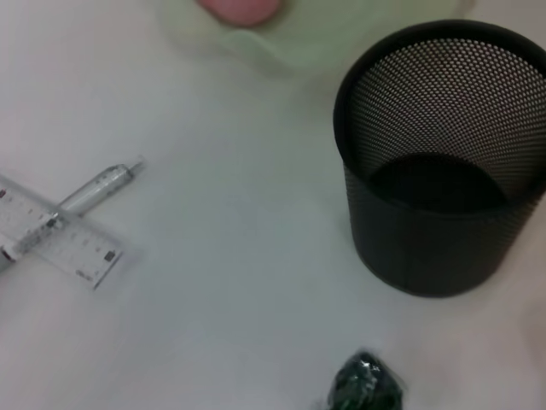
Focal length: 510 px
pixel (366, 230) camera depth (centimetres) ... 22
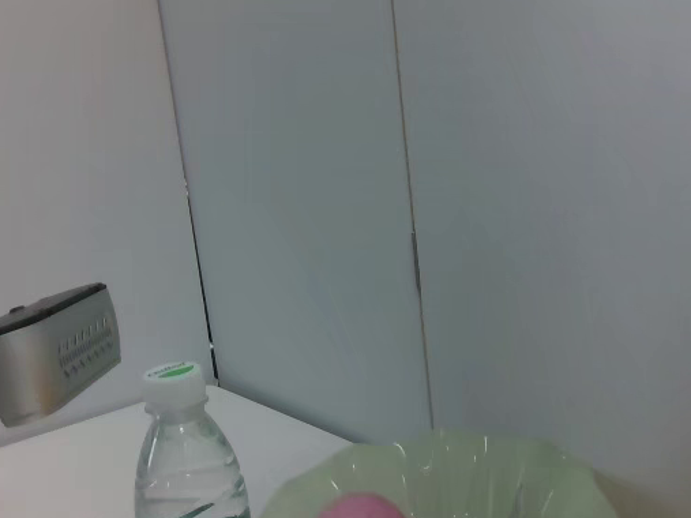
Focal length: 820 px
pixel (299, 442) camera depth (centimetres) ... 77
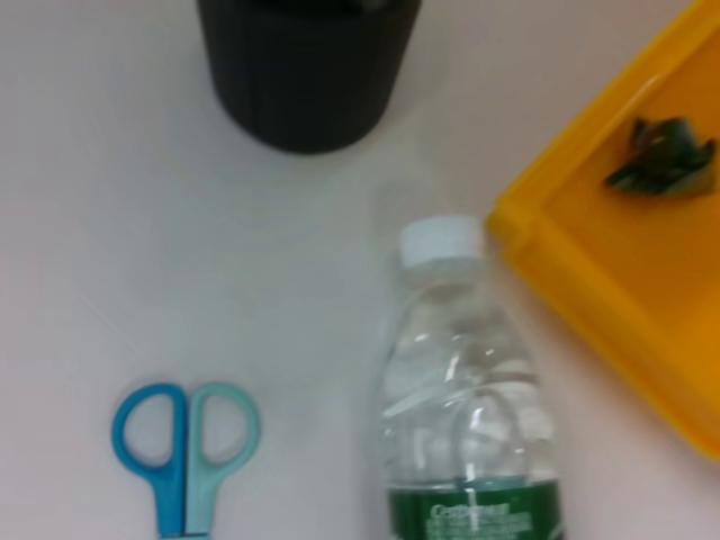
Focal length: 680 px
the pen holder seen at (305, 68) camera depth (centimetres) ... 22
